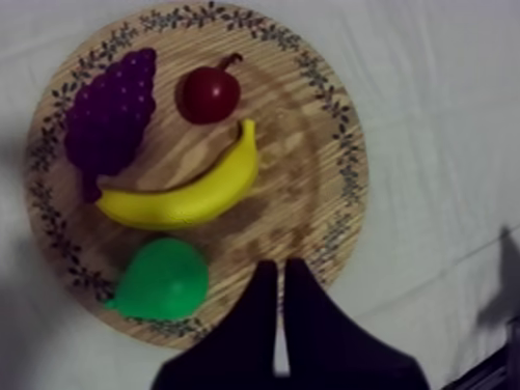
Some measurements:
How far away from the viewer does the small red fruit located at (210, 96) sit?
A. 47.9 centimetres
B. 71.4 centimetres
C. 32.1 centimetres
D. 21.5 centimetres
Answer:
C. 32.1 centimetres
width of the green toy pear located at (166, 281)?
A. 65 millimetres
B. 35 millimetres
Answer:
A. 65 millimetres
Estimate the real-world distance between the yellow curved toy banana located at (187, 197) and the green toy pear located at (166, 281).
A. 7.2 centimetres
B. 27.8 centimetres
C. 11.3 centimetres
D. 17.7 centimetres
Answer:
A. 7.2 centimetres
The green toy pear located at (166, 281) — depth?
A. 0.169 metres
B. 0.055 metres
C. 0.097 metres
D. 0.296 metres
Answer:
D. 0.296 metres
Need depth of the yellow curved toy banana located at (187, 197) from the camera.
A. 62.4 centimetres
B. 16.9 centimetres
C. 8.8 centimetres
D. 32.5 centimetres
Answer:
D. 32.5 centimetres
